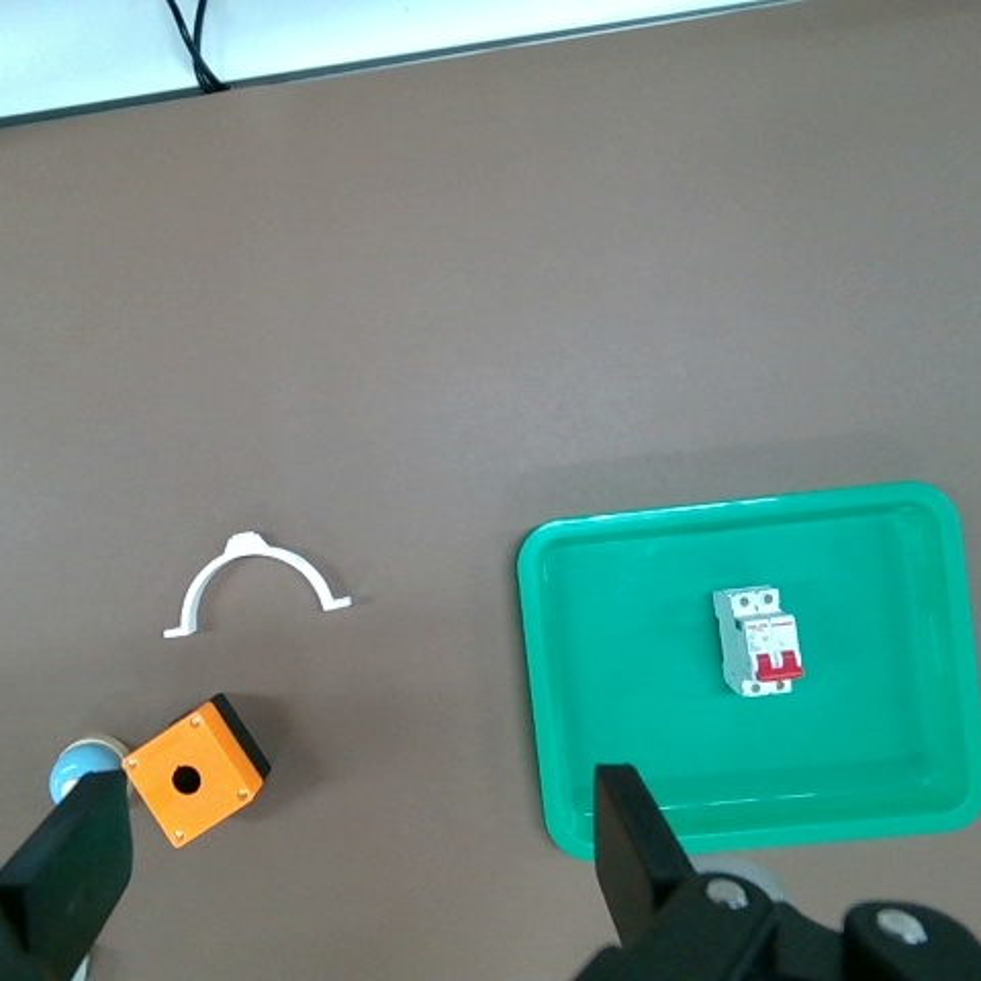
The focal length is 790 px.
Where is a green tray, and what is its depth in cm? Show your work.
Location: (869, 751)
Endpoints: (531, 698), (974, 650)
Size in the image = √((974 - 531)² + (698 - 650)²) = 446 px
Actual size ≈ 33.1 cm
Depth = focal length × actual size / size in the image = 790 × 33.1 / 446 = 58.6 cm
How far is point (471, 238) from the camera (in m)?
0.64
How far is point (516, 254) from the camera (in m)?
0.63
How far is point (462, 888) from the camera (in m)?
0.64
